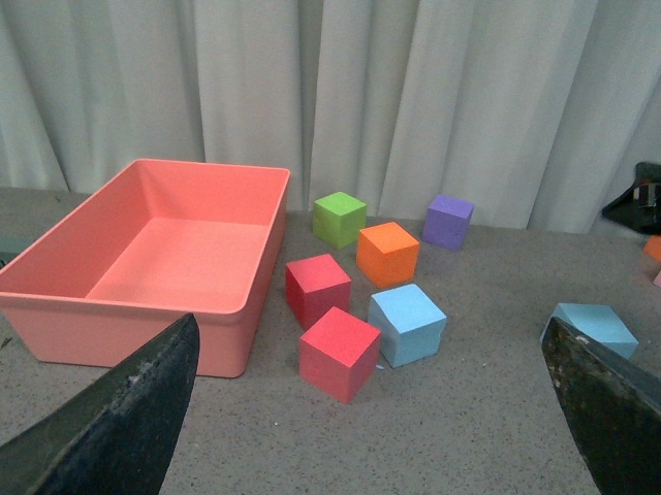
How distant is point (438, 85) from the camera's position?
59.9cm

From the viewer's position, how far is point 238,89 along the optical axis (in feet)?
2.109

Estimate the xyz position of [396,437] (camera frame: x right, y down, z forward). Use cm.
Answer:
(6.1, 17.0, 37.8)

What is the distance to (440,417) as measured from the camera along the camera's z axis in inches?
15.69

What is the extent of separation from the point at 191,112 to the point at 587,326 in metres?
0.638

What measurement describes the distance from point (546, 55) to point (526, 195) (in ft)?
0.726

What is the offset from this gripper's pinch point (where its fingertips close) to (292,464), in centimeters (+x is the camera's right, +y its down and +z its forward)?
(-4.2, 16.3, 25.0)

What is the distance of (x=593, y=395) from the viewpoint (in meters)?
0.082

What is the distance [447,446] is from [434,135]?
1.495ft

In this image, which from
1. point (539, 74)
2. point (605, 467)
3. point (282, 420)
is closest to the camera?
point (605, 467)

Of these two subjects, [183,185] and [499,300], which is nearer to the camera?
[499,300]

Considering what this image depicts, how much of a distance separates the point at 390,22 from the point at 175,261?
460mm

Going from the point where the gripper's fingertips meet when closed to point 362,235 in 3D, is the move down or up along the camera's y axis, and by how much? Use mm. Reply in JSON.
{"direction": "up", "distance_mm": 43}

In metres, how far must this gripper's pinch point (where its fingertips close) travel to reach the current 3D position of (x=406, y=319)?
0.339

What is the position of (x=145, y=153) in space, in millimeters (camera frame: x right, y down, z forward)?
(-311, -170, 692)

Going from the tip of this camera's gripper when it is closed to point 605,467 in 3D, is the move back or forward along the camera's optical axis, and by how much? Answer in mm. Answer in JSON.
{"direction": "back", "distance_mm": 22}

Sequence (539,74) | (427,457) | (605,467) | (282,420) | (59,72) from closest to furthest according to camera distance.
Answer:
1. (605,467)
2. (427,457)
3. (282,420)
4. (539,74)
5. (59,72)

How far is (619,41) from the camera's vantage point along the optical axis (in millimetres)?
567

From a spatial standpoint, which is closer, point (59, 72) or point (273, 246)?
point (273, 246)

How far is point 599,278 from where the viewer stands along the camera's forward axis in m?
0.614

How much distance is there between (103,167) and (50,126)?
0.105 meters

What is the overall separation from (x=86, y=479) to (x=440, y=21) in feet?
2.060

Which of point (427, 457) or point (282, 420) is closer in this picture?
point (427, 457)

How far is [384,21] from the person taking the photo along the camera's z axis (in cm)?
58.2

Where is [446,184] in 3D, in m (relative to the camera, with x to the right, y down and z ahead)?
(0.203, -0.121, 0.714)

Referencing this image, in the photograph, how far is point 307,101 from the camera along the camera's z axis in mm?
654

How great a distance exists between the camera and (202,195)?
2.177ft
